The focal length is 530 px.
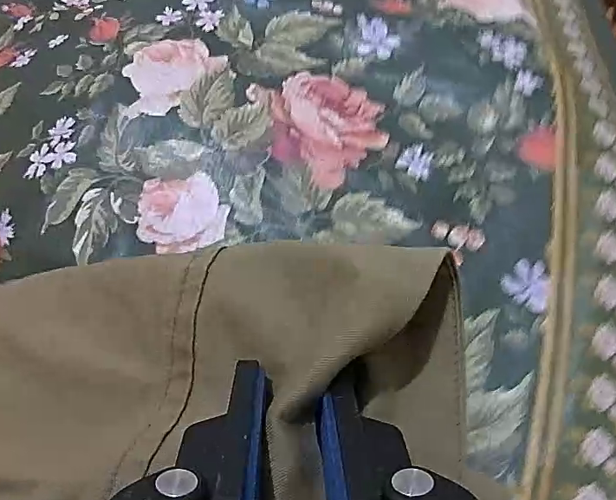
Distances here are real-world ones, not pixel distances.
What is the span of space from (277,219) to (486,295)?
0.259ft

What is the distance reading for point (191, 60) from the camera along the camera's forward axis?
223 mm

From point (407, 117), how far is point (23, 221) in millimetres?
161

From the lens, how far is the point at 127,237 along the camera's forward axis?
0.607ft

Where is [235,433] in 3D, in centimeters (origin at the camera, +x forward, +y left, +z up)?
(9.3, 1.3, -3.4)

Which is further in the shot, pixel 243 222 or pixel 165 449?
pixel 243 222

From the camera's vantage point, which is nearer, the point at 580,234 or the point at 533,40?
the point at 580,234

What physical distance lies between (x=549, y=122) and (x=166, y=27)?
18.1 cm

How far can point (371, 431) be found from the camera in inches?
3.78

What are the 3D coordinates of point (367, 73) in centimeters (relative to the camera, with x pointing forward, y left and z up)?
(22.8, -2.7, 7.8)

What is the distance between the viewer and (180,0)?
248 mm

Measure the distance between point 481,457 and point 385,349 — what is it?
5.4 centimetres

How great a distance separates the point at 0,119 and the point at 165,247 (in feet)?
0.361

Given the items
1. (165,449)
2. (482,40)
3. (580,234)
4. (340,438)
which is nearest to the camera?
(340,438)

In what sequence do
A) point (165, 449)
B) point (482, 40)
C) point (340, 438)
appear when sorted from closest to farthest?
point (340, 438)
point (165, 449)
point (482, 40)

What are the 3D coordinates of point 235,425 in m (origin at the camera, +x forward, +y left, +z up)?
(0.096, 0.013, -0.033)

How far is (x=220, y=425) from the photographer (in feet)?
0.313

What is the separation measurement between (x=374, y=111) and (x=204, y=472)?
0.560 feet

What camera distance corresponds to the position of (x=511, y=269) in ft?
0.602

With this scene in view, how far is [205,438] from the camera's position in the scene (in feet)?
0.302

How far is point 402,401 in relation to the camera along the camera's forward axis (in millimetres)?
128

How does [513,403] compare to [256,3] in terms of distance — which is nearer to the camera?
[513,403]

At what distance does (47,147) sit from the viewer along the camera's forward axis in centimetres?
20.0
